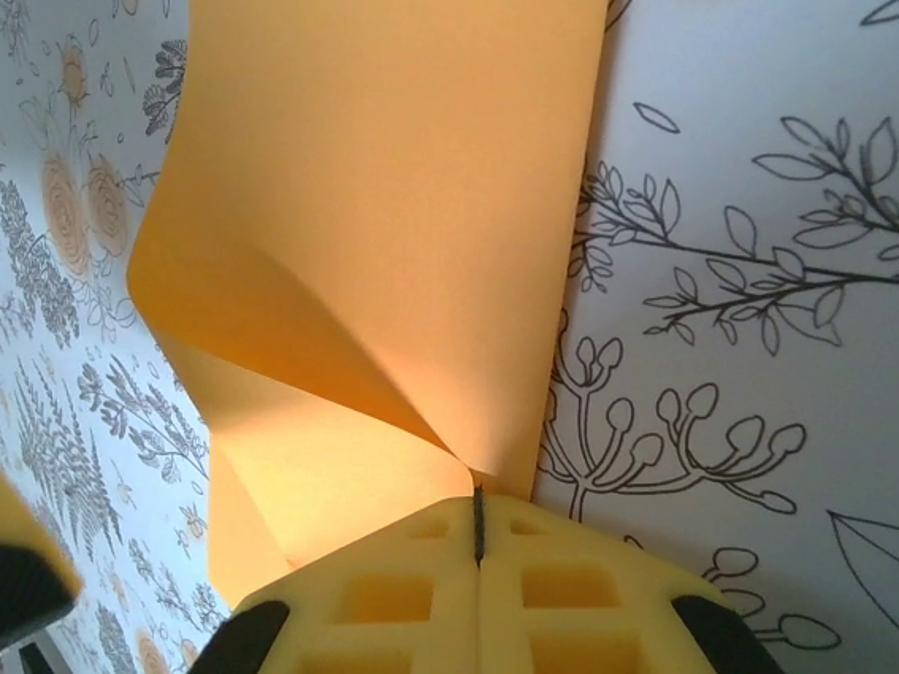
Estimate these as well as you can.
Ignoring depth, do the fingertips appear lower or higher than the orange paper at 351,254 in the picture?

lower

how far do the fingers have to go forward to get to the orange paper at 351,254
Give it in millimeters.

24 millimeters

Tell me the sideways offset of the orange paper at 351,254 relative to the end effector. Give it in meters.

left by 0.02 meters

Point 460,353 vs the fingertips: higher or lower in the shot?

higher

